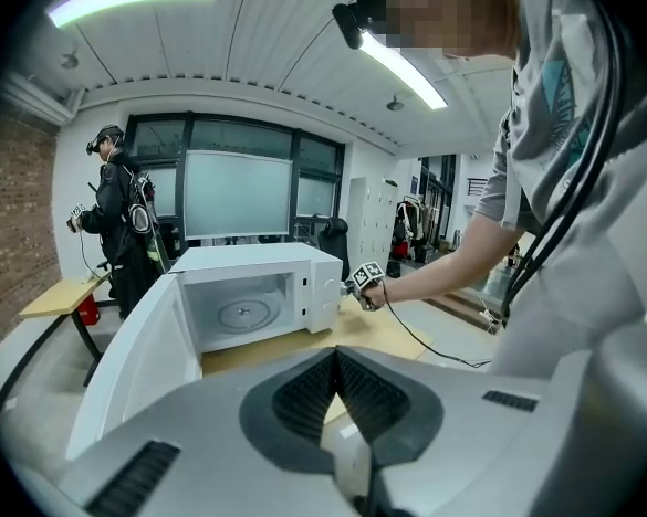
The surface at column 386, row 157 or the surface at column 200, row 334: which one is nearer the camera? the surface at column 200, row 334
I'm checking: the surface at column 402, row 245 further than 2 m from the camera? yes
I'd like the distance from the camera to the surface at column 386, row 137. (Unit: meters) 2.98 m
